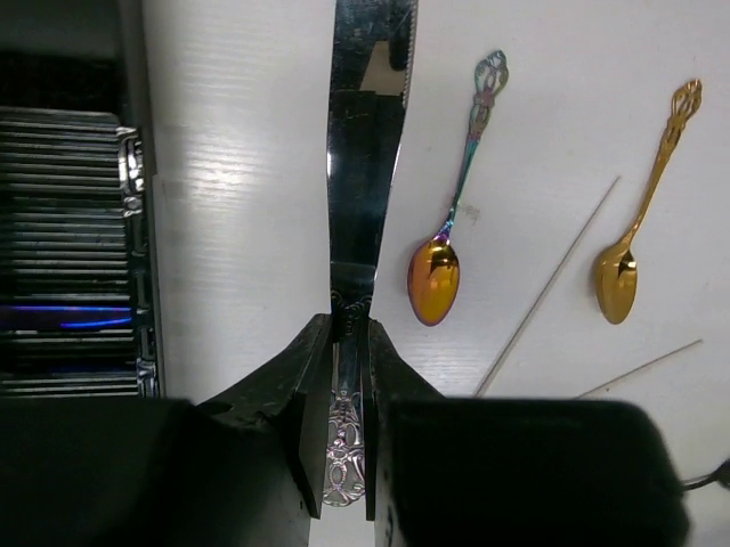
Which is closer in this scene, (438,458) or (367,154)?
(438,458)

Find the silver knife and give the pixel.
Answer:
(365, 171)

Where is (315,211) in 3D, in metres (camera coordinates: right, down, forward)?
(-0.029, -0.039, 0.262)

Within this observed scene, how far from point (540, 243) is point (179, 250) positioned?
0.736 ft

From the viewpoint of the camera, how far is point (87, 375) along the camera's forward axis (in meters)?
0.257

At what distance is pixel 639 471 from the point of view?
0.031 metres

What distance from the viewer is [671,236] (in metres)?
0.311

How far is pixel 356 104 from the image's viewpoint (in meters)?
0.101

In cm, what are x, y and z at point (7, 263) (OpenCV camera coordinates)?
(-18.9, -0.7, 23.4)

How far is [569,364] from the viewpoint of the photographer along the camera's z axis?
32.4 centimetres

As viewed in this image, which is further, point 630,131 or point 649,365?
point 649,365

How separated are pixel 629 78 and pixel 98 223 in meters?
0.323

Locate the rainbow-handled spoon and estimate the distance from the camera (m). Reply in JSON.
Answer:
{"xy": [440, 267], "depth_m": 0.267}

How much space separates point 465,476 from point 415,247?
0.252 meters

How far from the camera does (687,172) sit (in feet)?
0.984

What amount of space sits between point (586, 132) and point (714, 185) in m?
0.109

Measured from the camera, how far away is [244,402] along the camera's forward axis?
76 millimetres

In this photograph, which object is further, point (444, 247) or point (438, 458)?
point (444, 247)

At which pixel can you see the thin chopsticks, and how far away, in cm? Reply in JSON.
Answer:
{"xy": [549, 285], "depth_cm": 30.4}

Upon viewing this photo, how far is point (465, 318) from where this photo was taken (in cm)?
29.9

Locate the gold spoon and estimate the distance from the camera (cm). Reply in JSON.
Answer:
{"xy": [622, 274], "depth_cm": 29.7}
